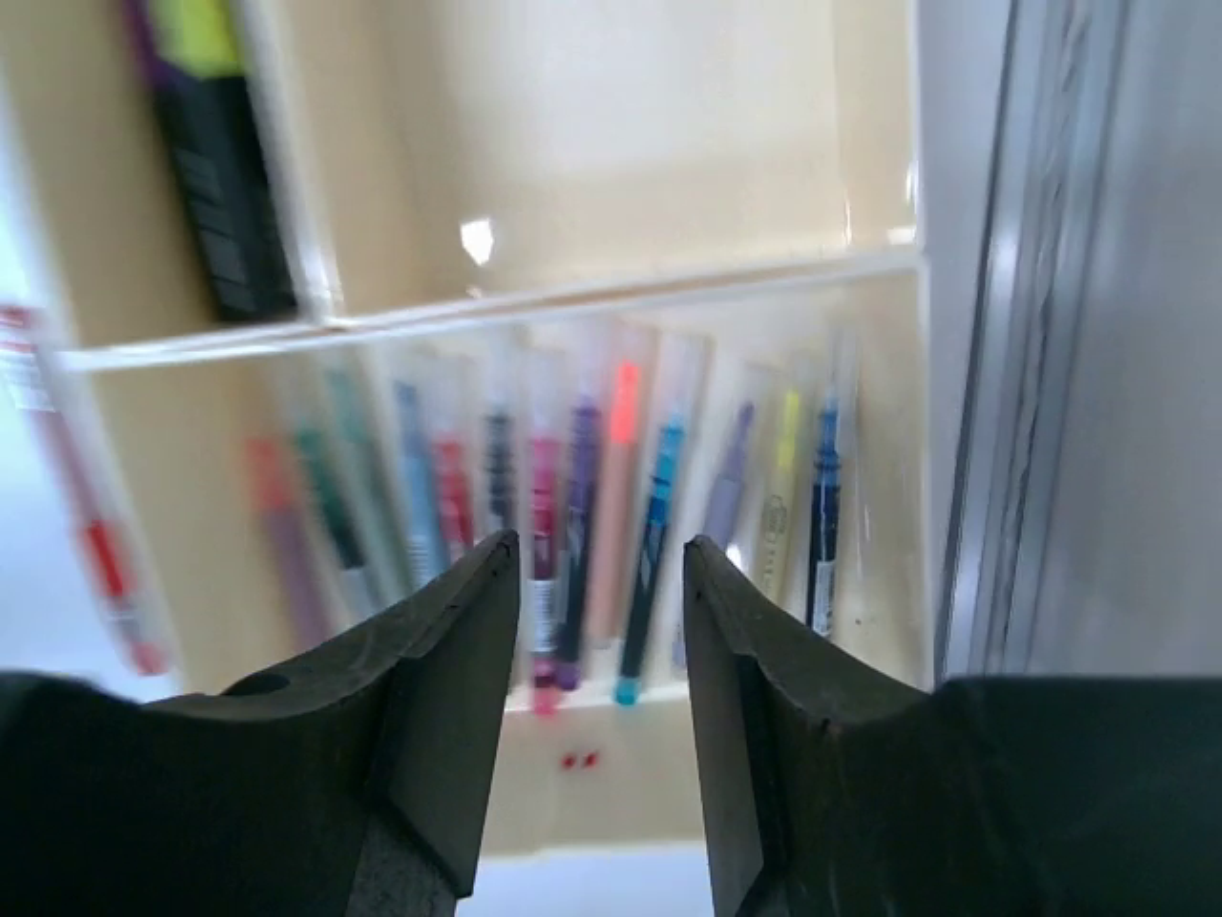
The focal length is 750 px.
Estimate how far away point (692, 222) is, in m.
0.24
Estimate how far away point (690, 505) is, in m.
0.27
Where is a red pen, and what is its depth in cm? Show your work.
Location: (23, 358)
Opposite edges: (4, 309), (147, 673)
Size in pixels = sqrt((147 - 4)^2 + (673 - 309)^2) = 391 px
Actual size ≈ 14.9 cm
Distance from the camera = focal length * actual size / size in pixels = 750 * 14.9 / 391 = 28.6 cm
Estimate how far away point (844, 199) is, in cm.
23.6
